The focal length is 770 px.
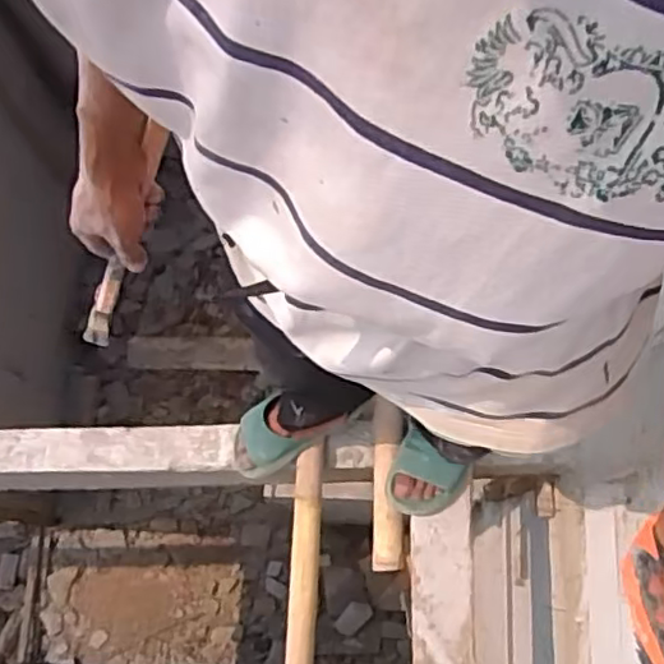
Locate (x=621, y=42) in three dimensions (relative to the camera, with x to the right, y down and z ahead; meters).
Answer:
(0.076, -0.075, 0.201)

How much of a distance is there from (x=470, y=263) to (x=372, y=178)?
52 mm

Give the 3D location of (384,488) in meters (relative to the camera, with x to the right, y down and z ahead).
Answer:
(0.104, 0.304, 1.463)

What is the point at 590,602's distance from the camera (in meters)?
1.367

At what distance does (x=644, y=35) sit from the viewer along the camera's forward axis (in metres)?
0.197

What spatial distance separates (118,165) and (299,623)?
0.998 m

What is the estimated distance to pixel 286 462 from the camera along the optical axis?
149.7 centimetres

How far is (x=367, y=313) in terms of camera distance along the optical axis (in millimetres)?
371

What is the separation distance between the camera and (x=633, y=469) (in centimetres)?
113.6

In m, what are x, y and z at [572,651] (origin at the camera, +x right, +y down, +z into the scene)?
(0.479, 0.636, 1.462)

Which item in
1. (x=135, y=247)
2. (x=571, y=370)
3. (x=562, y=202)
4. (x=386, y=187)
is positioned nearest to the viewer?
(x=562, y=202)

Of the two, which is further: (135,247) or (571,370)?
(135,247)

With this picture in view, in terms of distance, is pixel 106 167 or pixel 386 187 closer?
pixel 386 187

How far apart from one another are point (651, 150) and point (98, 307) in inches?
26.84

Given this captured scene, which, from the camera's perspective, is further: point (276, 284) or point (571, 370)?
point (571, 370)

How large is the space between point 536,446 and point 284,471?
0.979m

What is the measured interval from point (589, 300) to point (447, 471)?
43.19 inches

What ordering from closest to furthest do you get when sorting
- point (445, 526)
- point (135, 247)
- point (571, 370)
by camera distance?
1. point (571, 370)
2. point (135, 247)
3. point (445, 526)

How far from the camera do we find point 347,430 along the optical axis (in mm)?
1540

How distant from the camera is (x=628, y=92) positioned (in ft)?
0.698

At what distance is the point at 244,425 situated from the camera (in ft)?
4.850

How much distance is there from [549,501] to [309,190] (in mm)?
1524

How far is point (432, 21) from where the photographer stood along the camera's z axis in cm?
22.0
